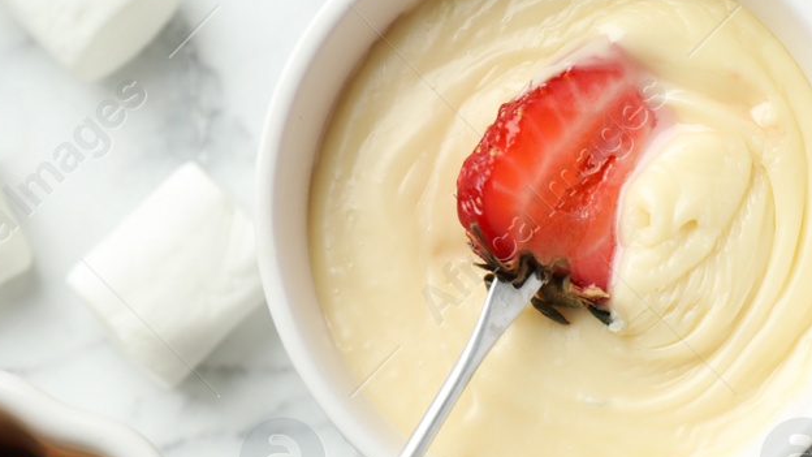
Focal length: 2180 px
How far from the camera would you say the melted white chocolate at pixel column 674, row 253 is (cm)? Return JSON.
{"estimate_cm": 32.0}
Compare the depth of the red strawberry at pixel column 560, row 177 and the white marshmallow at pixel column 175, row 276. Which is farther? Return JSON.
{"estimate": "white marshmallow"}
At what distance from the camera does the spot at pixel column 686, row 255 appear (cm)? Return JSON.
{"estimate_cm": 32.1}
which one is more distant the spot at pixel column 73, row 21 or the spot at pixel column 663, row 136
Return JSON.
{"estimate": "spot at pixel column 73, row 21"}
I'm checking: the spot at pixel column 751, row 375 further than 13 centimetres from the camera? Return JSON.
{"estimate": true}
Tell me the distance between the melted white chocolate at pixel column 674, row 253 and the white marshmallow at pixel column 175, row 276. (Unit: cm) Return JSON.
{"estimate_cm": 10.4}
How far apart are the red strawberry at pixel column 560, row 177 and the spot at pixel column 751, row 375 in real space, point to point (cm)? Return JSON.
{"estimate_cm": 4.2}
